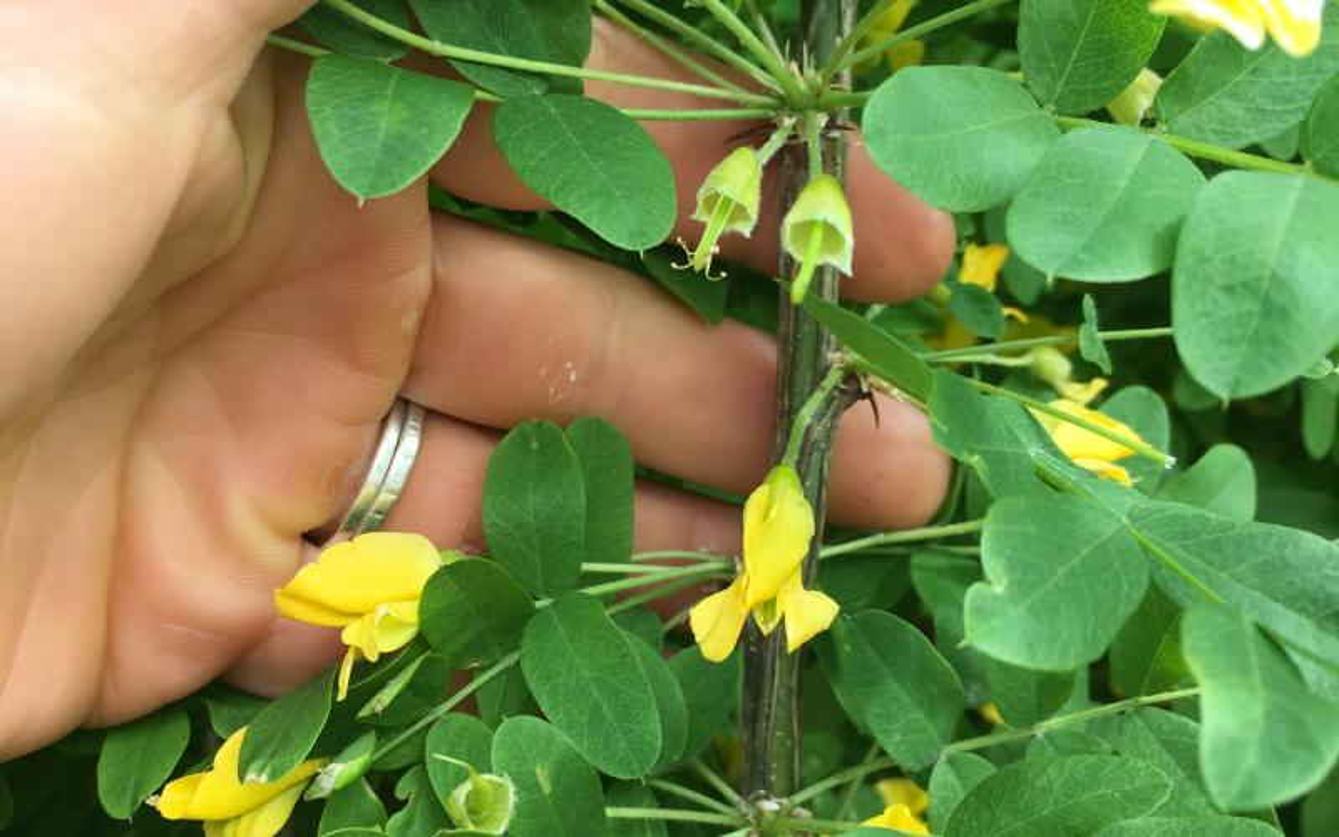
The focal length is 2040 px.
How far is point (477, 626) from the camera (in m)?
0.255
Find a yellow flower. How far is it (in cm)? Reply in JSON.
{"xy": [767, 575], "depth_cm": 24.5}
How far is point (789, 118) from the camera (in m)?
0.260
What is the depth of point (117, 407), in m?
0.293
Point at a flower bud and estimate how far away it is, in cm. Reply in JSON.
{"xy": [727, 205], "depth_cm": 24.3}
